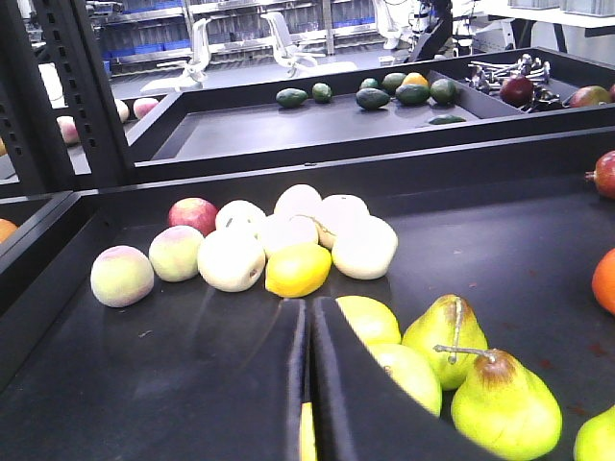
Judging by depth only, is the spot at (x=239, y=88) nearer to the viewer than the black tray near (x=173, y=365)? No
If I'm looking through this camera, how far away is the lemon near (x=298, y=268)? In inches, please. 22.5
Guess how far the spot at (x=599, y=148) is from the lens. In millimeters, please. 801
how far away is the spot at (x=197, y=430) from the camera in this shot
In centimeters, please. 6.4
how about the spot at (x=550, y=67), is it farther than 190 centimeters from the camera No
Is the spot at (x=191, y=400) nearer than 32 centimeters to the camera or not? No
